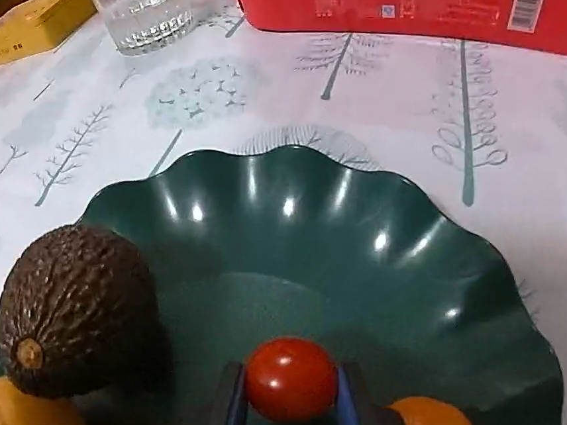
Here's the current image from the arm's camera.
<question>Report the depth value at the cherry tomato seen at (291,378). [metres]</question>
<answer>0.109 metres</answer>
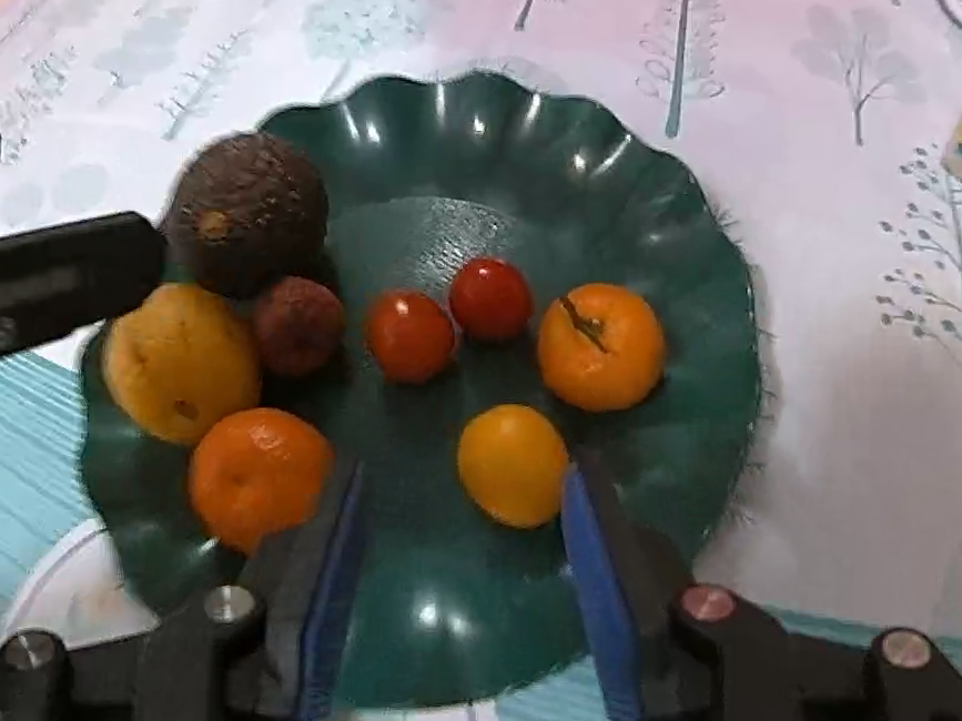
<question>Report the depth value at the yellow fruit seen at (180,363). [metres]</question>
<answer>0.195 metres</answer>
